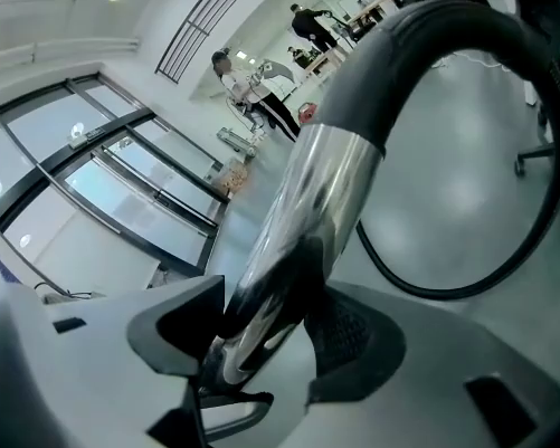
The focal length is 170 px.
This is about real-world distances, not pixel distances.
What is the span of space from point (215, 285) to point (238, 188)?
3.501 metres

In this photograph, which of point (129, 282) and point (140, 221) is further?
point (140, 221)

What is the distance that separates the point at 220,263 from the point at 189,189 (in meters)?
1.548

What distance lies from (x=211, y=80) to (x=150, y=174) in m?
3.612

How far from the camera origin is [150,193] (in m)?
2.120

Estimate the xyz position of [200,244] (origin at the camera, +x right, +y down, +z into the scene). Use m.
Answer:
(-1.249, 0.345, 2.527)

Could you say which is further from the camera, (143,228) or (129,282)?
(143,228)

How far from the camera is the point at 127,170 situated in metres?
1.923

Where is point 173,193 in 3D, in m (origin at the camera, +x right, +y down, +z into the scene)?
(-1.768, -0.465, 2.468)

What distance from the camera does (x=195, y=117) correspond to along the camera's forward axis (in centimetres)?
329.5

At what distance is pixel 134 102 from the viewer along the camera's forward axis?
2.367 meters

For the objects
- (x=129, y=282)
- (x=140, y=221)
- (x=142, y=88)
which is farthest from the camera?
(x=142, y=88)

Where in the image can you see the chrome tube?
(314, 197)

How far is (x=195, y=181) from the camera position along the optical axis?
2901 mm

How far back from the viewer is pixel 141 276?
1622 millimetres

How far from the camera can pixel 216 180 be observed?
324.4 centimetres

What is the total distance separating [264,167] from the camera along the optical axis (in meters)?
3.191

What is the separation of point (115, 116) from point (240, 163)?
109.81 inches
